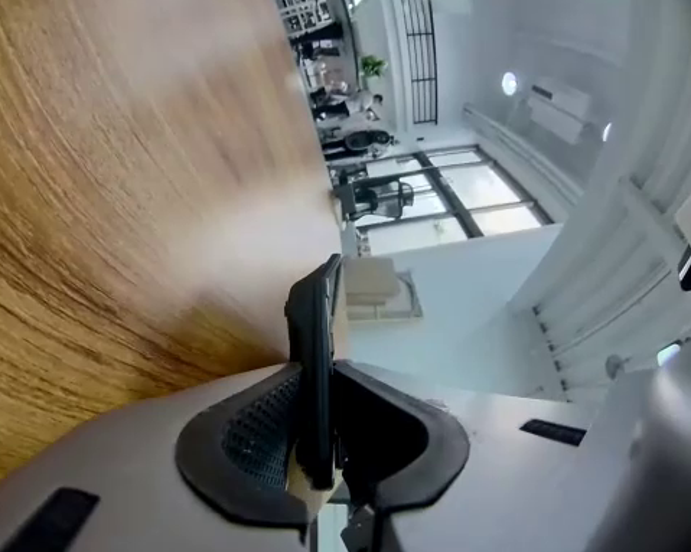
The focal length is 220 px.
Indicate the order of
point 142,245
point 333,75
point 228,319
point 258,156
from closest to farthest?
1. point 142,245
2. point 228,319
3. point 258,156
4. point 333,75

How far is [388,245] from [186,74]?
398.3 cm

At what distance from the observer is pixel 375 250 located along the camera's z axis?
3939 mm

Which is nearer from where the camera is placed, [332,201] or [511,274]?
[332,201]

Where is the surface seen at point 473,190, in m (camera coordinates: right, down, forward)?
(2.863, -1.798, 4.345)

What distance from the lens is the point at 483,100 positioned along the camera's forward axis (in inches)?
180.87

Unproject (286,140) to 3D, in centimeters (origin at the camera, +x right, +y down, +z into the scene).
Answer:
(-9.1, -22.1, 30.6)

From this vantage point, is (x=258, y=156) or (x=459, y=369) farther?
(x=459, y=369)

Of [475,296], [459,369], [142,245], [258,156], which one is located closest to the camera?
[142,245]

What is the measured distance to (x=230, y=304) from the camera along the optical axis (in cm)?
12.6

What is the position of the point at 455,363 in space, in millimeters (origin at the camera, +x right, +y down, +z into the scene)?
(1311, 1048, 2457)

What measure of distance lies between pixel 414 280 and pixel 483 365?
140.8 centimetres

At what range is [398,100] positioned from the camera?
4886 millimetres

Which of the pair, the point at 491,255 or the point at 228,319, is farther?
the point at 491,255

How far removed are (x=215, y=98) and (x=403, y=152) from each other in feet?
20.45

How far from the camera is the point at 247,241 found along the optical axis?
0.15m

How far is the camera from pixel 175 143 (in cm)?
8.2

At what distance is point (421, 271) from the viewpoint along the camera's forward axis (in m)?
3.15

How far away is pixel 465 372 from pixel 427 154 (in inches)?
206.57

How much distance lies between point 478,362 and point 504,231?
260.1 centimetres

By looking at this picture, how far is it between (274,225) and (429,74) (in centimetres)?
716.1

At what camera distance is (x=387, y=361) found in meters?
2.59

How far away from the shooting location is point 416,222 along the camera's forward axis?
413.3 centimetres
